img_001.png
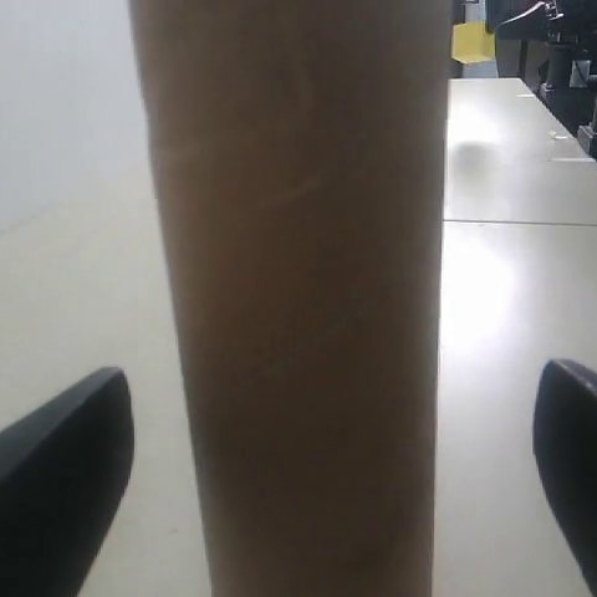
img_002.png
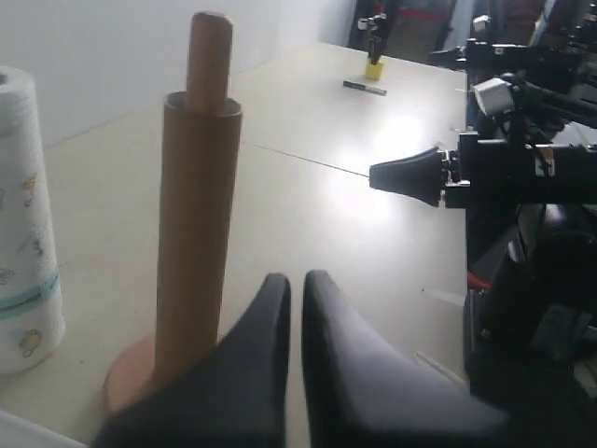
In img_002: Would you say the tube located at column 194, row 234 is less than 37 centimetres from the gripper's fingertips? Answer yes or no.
yes
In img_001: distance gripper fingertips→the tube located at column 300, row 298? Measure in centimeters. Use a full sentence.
The tube located at column 300, row 298 is located 4.7 centimetres from the end effector's fingertips.
